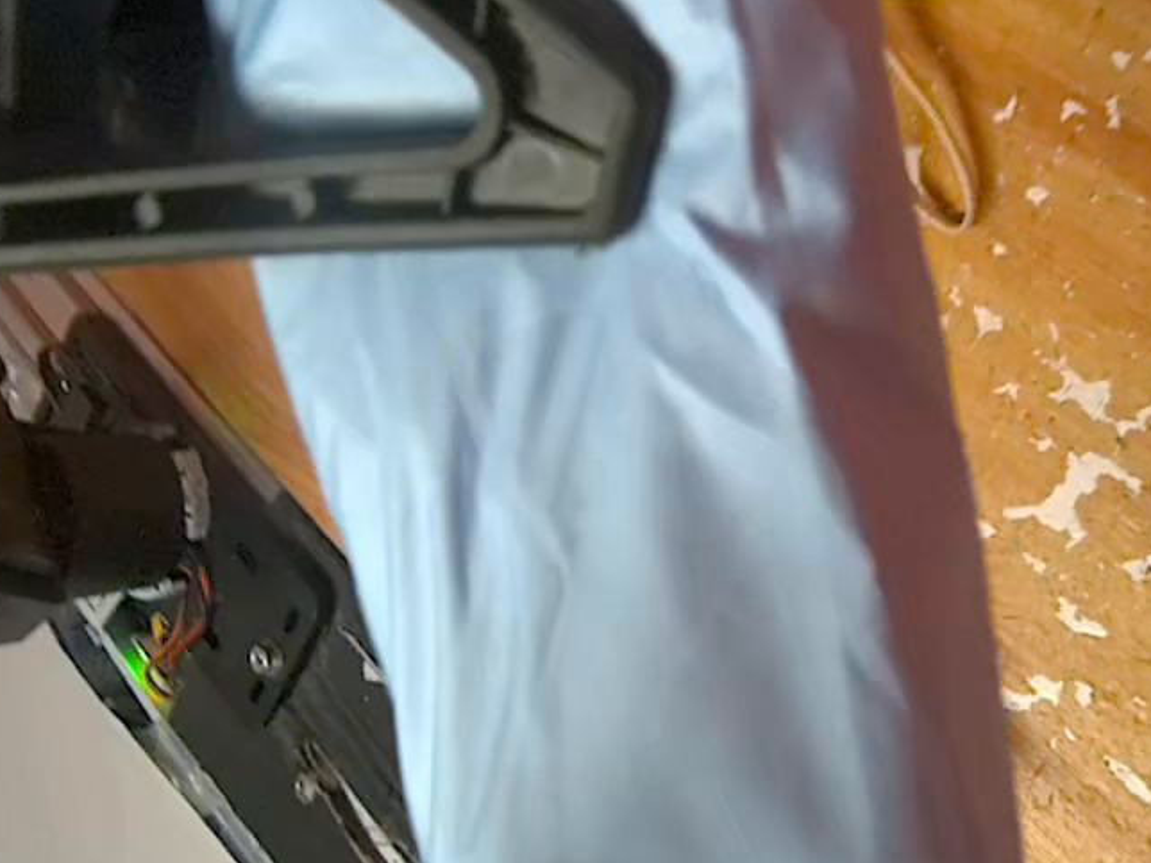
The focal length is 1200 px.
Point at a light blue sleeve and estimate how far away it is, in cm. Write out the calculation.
Pixel: (638, 456)
Endpoints: (370, 613), (970, 495)
Apparent size = sqrt((970 - 370)^2 + (613 - 495)^2) = 611 px
Actual size: about 6.0 cm
Depth = focal length * actual size / apparent size = 1200 * 6.0 / 611 = 11.8 cm
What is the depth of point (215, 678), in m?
0.507
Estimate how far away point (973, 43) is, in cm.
34.2
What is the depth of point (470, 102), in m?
0.110
